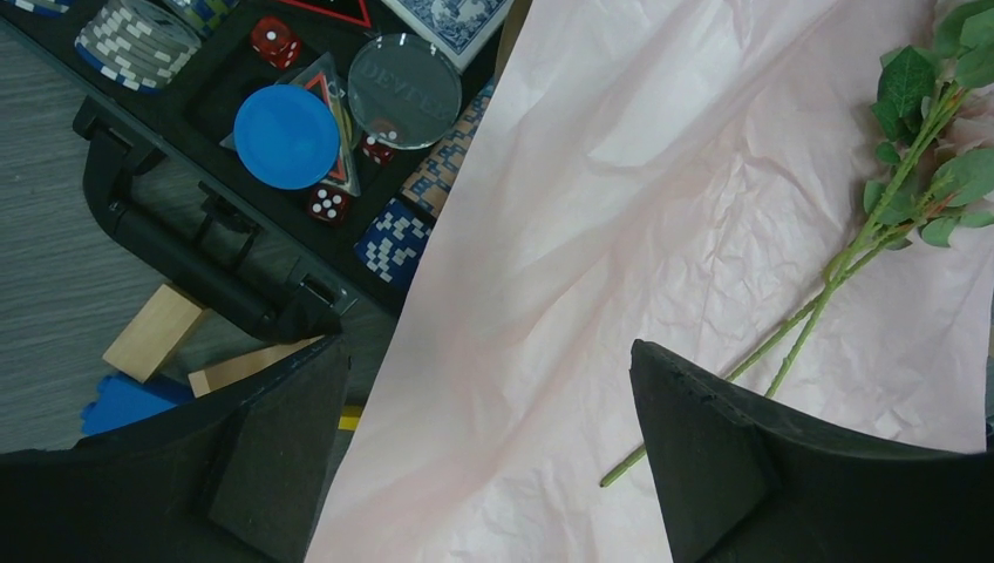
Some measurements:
On which side should I place a label so it sits over the black case at pixel (140, 128), right or left? Return JSON. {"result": "left"}
To tow the black case at pixel (140, 128) closer to the centre of the photo, which side of it should the rope be tied to, left or right? Return JSON. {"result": "right"}
If someone said the camera shows the wooden block at pixel (147, 345) on the gripper's right, would you disagree or agree? Return JSON. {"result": "disagree"}
